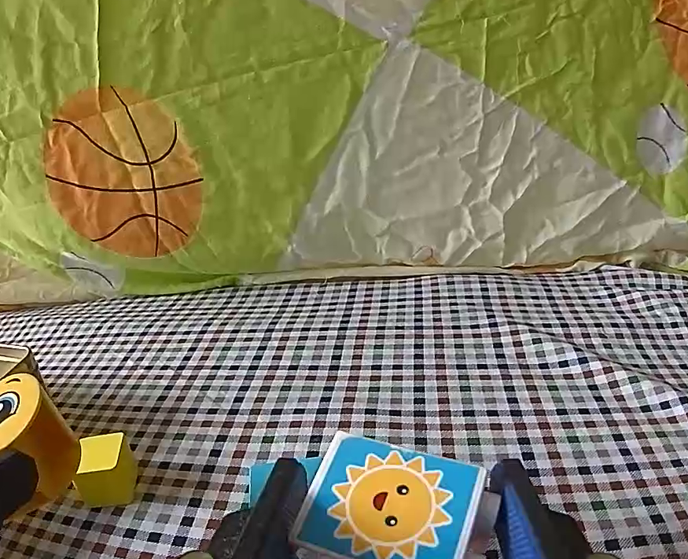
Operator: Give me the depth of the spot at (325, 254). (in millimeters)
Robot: 419 mm
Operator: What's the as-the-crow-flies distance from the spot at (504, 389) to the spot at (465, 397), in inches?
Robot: 1.0 in
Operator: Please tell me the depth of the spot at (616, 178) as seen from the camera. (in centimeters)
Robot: 38.1 cm
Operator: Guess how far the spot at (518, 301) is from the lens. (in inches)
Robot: 14.5 in
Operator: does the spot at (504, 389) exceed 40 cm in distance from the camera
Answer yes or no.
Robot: no
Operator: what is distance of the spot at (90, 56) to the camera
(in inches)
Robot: 13.4 in
